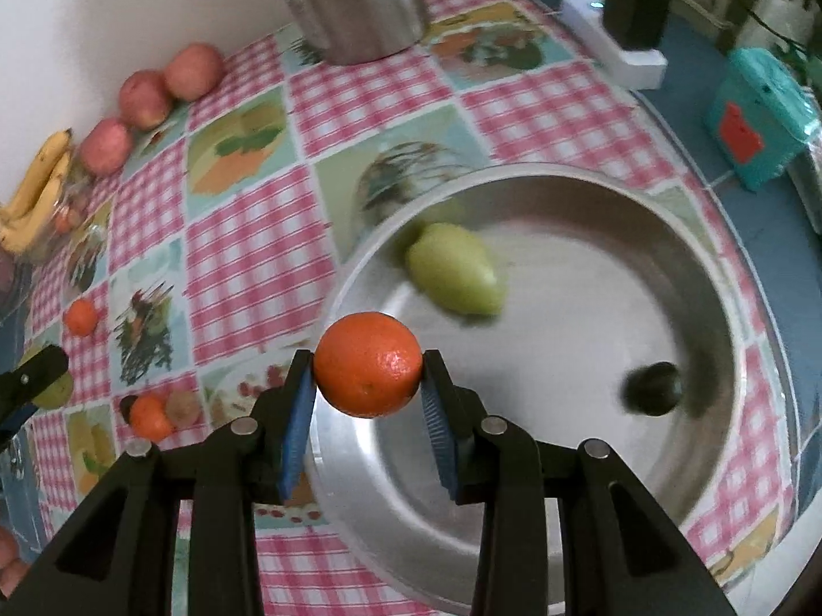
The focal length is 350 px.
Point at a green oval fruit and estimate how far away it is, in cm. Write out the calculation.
Position in the image: (450, 262)
Opposite edges: (420, 236), (500, 311)
Apparent size = √((500 − 420)² + (311 − 236)²) = 110 px
Actual size ≈ 5.3 cm
Depth = focal length × actual size / apparent size = 350 × 5.3 / 110 = 16.9 cm
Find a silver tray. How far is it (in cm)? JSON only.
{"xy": [613, 288], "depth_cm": 15.5}
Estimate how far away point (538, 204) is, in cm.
16.9
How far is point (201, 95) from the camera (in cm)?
33.5
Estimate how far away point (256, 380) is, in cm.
20.5
